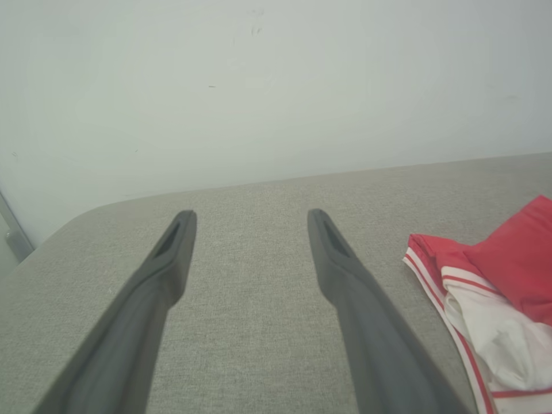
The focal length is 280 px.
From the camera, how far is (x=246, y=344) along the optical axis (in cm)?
23.1

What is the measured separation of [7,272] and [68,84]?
1.790 feet

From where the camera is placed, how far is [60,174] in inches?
26.88

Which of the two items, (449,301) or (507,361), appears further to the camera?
(449,301)

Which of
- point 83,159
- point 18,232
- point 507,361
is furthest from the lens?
point 18,232

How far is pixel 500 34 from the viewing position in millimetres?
556

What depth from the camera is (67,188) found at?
2.308ft

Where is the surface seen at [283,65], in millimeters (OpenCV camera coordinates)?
(15, -295, 574)

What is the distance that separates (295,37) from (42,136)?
631mm

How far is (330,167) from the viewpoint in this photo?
68.6 centimetres

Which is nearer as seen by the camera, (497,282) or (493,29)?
(497,282)

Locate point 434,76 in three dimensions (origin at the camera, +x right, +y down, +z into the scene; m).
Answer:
(0.338, -0.277, 0.593)

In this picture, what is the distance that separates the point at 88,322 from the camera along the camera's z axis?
26.5 cm

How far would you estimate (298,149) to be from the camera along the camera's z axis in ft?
2.178

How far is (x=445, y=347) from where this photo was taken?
0.216 metres

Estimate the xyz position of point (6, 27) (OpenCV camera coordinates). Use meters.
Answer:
(-0.558, -0.373, 0.515)

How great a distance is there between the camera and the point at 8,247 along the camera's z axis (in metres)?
0.722

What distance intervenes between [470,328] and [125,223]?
44.3 cm

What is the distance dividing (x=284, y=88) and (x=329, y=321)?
0.500m

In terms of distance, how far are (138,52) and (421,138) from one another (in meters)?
0.652

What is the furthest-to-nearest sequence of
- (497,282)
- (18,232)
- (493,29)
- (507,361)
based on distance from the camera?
(18,232)
(493,29)
(497,282)
(507,361)

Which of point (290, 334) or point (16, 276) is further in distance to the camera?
point (16, 276)

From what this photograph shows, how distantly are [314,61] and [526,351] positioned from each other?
1.854 feet
